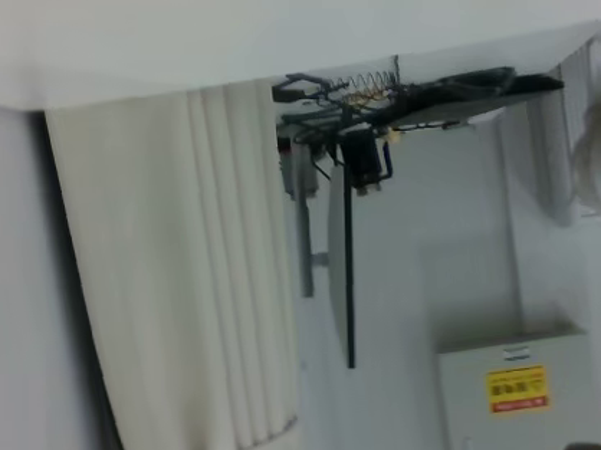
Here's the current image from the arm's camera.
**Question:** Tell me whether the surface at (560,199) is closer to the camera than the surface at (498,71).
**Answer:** no

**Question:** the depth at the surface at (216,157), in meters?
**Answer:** 0.74 m

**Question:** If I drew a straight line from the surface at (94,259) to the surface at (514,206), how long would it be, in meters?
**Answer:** 2.50 m

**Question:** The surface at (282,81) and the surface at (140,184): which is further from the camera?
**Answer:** the surface at (282,81)

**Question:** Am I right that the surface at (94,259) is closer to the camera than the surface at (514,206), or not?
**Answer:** yes

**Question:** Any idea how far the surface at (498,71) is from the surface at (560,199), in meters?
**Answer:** 1.56 m

